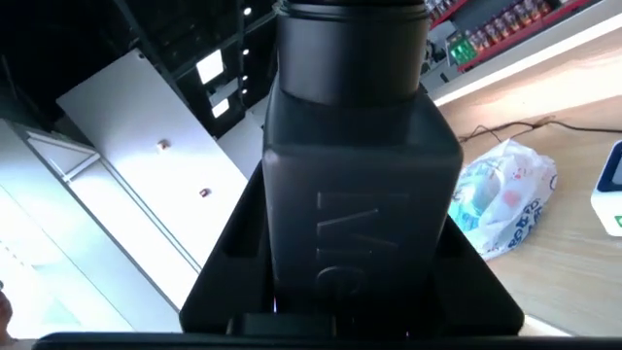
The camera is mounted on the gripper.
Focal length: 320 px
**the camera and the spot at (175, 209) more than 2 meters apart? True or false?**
true

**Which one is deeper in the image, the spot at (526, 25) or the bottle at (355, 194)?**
spot at (526, 25)

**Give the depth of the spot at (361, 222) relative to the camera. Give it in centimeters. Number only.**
6.3

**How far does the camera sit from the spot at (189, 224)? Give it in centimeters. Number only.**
311.0

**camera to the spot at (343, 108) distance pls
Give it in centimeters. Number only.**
6.5

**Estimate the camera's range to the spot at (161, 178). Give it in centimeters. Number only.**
307.3

